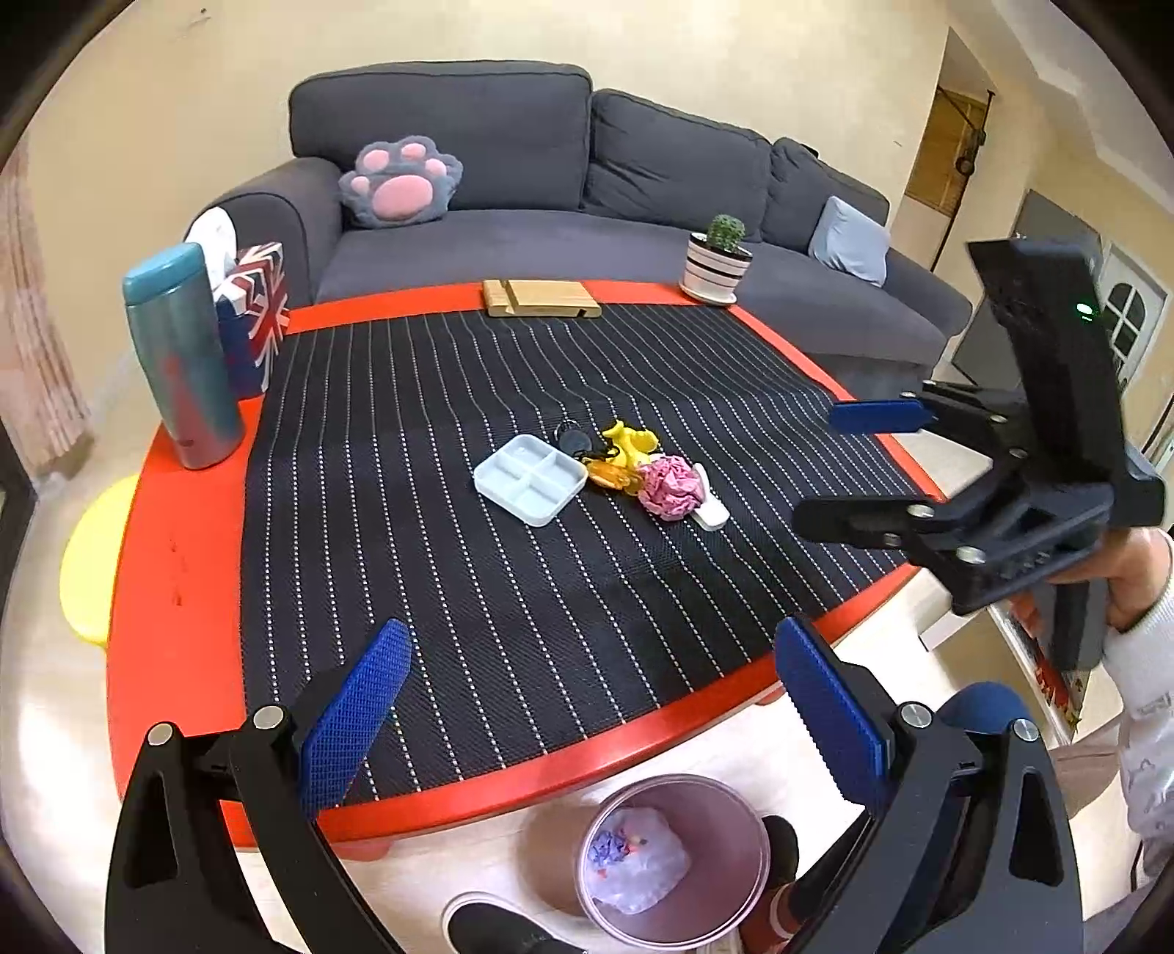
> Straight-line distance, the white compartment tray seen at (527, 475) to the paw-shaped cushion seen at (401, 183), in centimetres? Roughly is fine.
88
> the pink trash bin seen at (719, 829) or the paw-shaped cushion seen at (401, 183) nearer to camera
pink trash bin
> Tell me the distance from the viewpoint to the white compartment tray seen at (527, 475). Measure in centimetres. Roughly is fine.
28
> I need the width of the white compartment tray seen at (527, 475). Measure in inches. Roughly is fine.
2
